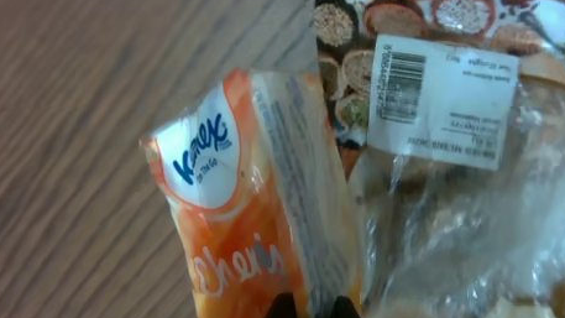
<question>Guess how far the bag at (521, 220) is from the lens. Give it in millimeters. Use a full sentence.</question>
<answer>In camera coordinates, the bag at (521, 220) has a depth of 144 millimeters.</answer>
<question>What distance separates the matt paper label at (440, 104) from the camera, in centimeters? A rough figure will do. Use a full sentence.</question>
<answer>The matt paper label at (440, 104) is at a depth of 14 centimeters.</answer>
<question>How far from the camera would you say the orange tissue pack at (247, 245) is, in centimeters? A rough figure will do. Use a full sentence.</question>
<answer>The depth of the orange tissue pack at (247, 245) is 9 centimeters.</answer>
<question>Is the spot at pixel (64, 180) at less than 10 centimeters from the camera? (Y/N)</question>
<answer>N</answer>
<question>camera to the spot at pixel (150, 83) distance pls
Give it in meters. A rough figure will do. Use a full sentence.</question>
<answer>Measured from the camera, the spot at pixel (150, 83) is 0.19 meters away.</answer>
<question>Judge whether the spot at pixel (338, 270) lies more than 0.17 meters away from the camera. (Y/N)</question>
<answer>N</answer>
